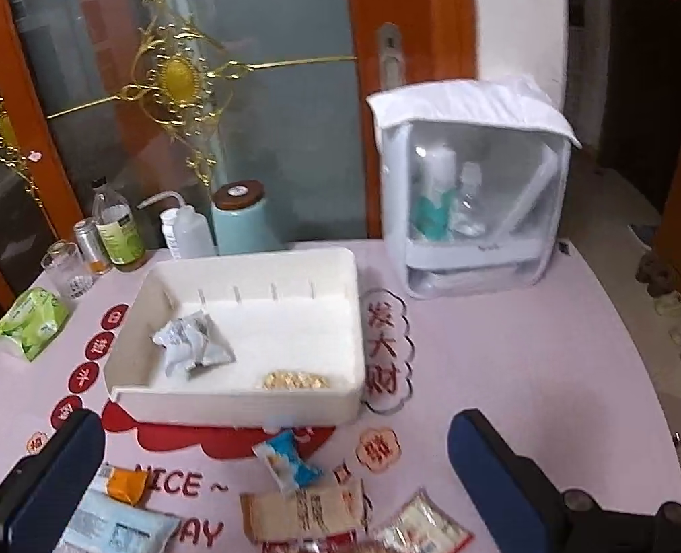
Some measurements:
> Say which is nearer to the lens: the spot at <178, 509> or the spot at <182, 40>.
Should be the spot at <178, 509>.
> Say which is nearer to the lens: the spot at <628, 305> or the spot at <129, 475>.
Should be the spot at <129, 475>.
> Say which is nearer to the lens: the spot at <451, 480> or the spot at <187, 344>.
Should be the spot at <451, 480>.
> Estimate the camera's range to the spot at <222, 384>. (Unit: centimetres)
Estimated at 50.4 centimetres.
